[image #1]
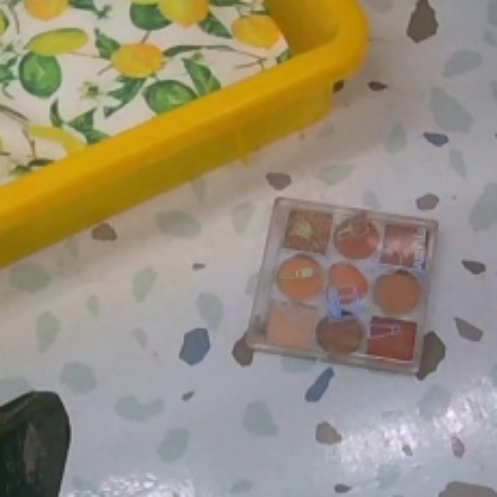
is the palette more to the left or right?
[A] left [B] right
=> B
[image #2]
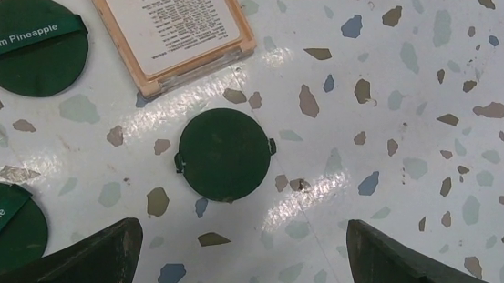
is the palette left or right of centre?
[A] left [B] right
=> A
